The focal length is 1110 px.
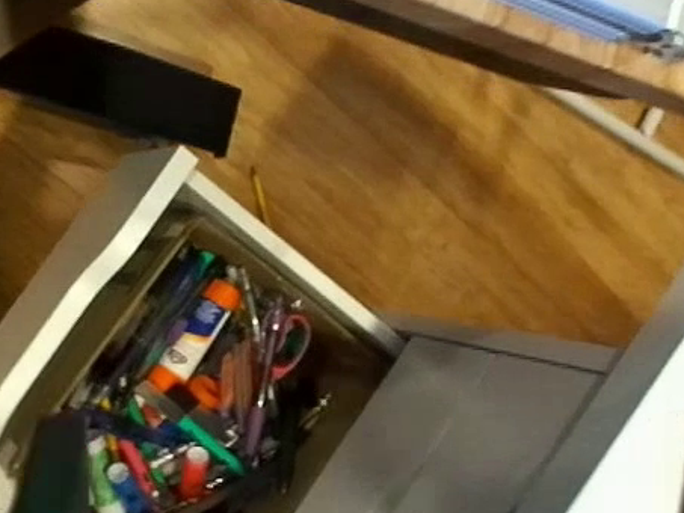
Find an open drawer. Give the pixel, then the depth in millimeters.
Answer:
(62, 316), 748 millimeters

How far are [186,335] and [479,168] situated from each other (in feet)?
2.29

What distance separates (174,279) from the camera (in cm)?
83.9

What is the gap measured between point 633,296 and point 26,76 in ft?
2.92

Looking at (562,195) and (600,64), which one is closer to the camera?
(600,64)

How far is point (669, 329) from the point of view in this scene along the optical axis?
635 mm

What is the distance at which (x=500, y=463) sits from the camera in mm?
669

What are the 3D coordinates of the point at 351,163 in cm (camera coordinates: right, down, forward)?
(0.7, -11.2, 137.0)

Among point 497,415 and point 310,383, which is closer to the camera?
point 497,415

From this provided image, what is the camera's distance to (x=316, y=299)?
868 mm

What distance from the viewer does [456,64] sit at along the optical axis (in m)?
1.43

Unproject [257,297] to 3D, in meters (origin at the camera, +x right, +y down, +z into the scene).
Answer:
(-0.067, 0.033, 0.870)

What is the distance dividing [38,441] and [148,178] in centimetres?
63.6

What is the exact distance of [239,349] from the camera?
0.86 m

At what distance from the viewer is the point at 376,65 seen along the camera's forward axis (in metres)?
1.38

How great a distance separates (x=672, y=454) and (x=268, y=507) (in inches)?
13.96

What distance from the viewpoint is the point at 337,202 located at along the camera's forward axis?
136.5 cm

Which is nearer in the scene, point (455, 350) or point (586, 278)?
point (455, 350)
